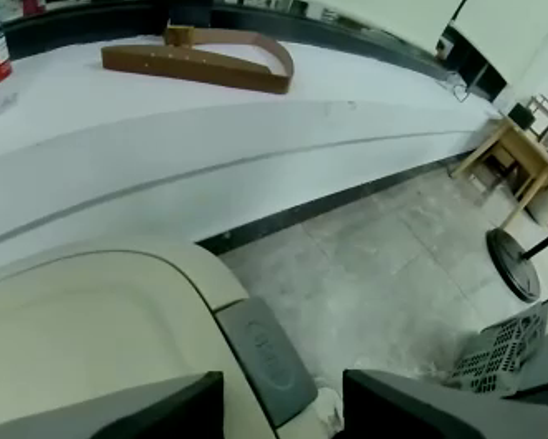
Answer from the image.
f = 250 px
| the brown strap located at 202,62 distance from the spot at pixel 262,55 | 18.9cm |
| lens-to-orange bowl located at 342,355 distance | No orange bowl in this image |
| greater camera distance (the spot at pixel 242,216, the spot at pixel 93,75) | The spot at pixel 242,216 |
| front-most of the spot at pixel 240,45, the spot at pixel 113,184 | The spot at pixel 113,184 |
